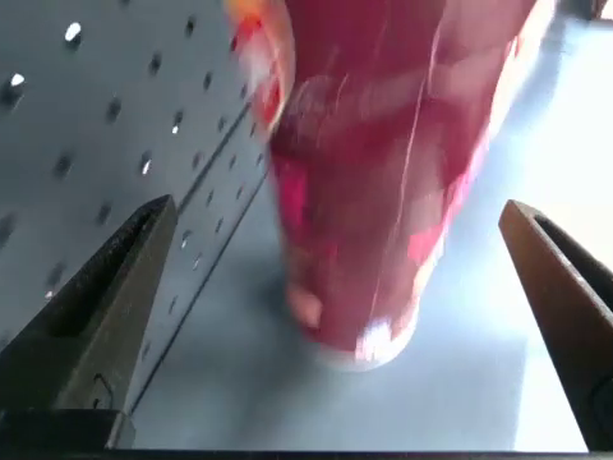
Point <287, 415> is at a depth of 16.5 centimetres.
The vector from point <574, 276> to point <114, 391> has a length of 10.0 centimetres.
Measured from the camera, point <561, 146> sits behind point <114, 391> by 17.5 centimetres.
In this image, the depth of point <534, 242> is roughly 10.7 centimetres.
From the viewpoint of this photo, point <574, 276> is 9.1 centimetres away.
